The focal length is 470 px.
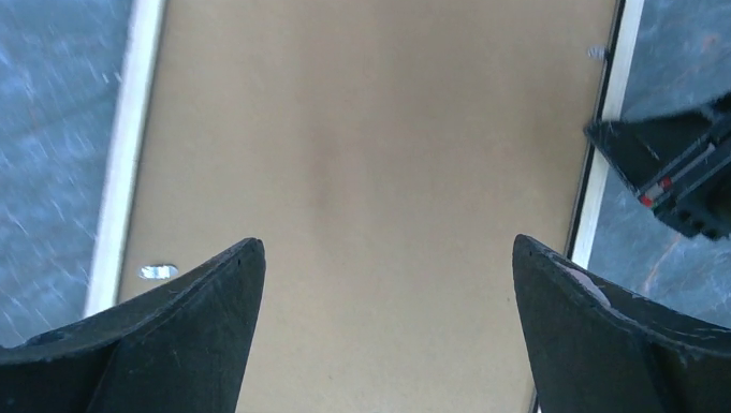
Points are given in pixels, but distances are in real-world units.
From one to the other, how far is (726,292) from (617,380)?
415 millimetres

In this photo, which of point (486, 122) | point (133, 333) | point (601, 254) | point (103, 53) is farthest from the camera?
point (601, 254)

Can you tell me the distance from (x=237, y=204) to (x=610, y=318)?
0.27 metres

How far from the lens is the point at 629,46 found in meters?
0.35

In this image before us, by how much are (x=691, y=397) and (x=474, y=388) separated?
12.88 inches

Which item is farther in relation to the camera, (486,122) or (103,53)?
(486,122)

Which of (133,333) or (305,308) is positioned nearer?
(133,333)

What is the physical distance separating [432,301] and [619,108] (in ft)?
0.69

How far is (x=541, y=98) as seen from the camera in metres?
0.34

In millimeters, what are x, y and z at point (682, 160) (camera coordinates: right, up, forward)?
(183, 27, 255)

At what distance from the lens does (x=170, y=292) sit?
102 millimetres

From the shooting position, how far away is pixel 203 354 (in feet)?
0.34

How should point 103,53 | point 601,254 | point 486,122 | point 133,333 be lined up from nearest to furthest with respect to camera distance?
point 133,333 → point 103,53 → point 486,122 → point 601,254

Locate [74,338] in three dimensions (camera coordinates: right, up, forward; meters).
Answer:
(-0.047, -0.021, 0.078)

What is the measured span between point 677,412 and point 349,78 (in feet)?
0.94

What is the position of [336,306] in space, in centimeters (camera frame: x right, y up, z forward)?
(-2.0, -7.2, 33.8)

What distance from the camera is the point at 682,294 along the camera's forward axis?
38.1cm

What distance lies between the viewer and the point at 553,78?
0.34m

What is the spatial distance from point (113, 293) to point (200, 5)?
19.5 centimetres

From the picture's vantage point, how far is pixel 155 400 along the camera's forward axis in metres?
0.08

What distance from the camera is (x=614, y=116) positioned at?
1.149 feet

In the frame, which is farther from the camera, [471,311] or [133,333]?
[471,311]

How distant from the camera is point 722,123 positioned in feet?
0.80
